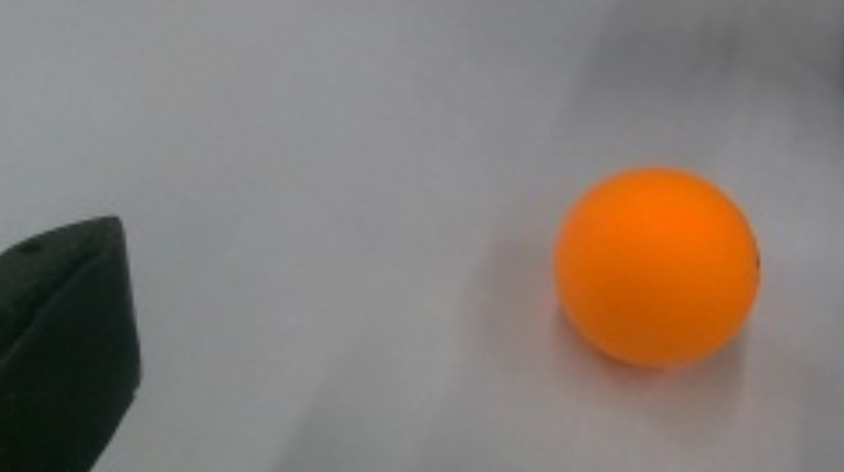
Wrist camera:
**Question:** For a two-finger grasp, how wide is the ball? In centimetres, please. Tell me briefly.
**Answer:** Around 3.8 cm, I'd say.

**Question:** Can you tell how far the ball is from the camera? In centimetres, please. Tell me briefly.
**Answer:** I'd estimate 13.9 cm.

